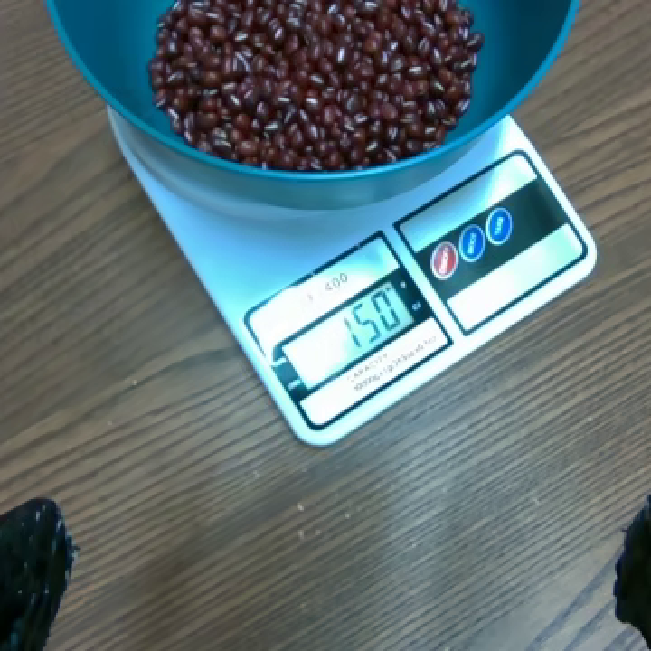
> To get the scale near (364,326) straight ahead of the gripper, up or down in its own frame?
It's down in the gripper's frame.
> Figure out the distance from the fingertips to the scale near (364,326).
14.9 cm, roughly.
